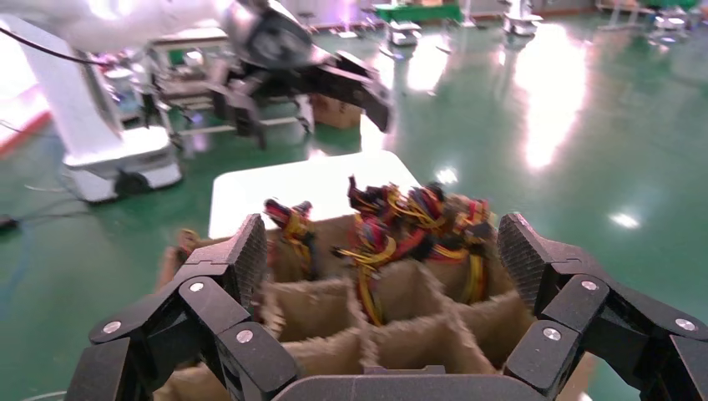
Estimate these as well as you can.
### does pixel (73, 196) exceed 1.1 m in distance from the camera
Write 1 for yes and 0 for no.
1

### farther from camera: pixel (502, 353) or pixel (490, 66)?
pixel (490, 66)

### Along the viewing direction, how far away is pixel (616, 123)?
about 3.06 m

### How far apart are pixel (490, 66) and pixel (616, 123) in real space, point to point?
about 1.78 m

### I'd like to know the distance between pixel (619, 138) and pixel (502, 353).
about 3.14 m

